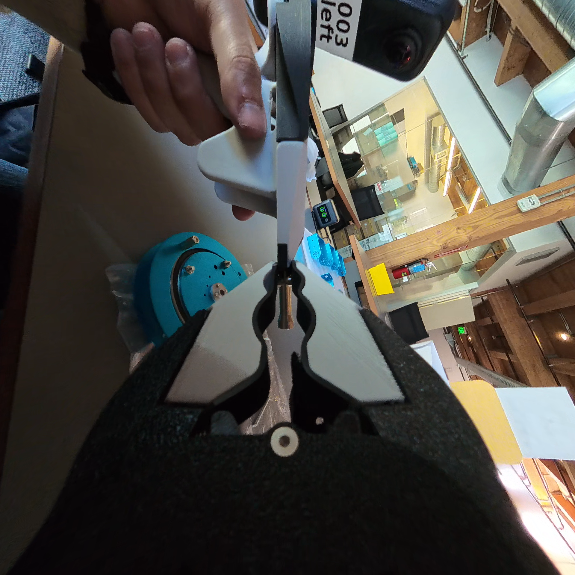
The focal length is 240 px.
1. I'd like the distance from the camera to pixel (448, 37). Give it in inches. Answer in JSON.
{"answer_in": 163.5}
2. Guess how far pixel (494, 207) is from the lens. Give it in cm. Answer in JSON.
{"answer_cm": 229.0}
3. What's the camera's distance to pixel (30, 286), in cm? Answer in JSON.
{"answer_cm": 12.8}
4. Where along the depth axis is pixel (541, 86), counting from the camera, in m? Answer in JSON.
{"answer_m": 2.104}
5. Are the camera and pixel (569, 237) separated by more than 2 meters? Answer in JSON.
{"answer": true}
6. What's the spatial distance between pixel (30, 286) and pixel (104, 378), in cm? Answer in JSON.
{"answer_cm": 6.3}
